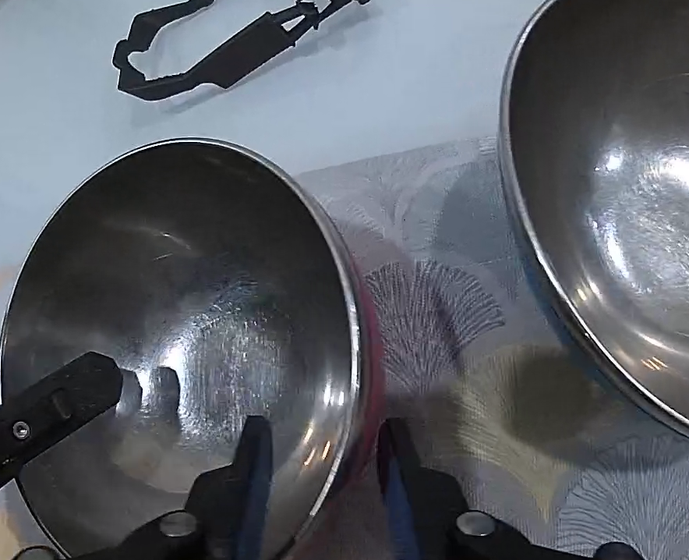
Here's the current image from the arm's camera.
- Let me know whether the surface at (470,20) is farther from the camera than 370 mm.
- No.
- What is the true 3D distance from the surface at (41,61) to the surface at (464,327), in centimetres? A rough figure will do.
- Straight line: 43 cm.
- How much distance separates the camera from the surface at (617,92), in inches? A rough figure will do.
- The surface at (617,92) sits about 4 in away.
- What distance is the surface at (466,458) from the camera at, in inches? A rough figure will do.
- I'd estimate 5 in.
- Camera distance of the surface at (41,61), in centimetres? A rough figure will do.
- I'd say 35 cm.
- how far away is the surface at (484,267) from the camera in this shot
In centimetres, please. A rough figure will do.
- It's roughly 15 cm from the lens.
